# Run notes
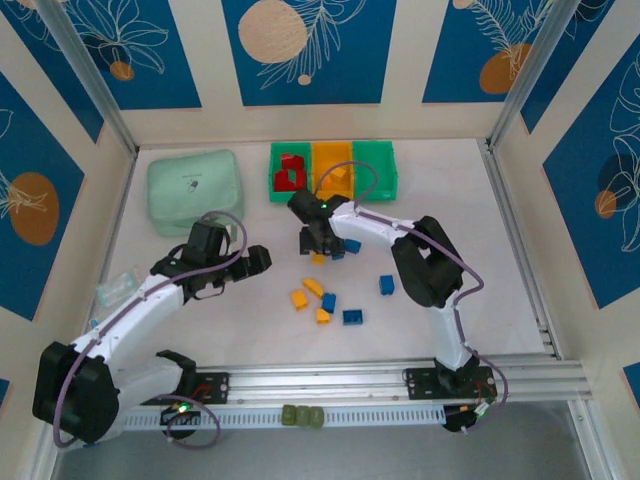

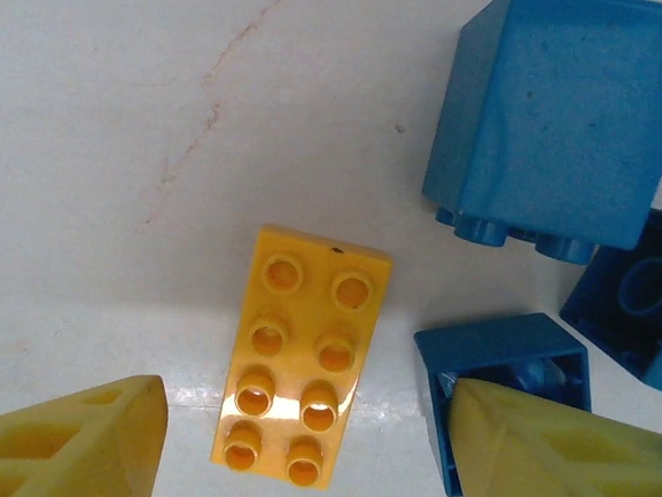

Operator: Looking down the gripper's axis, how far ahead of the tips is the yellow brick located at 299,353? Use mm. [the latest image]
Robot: 16
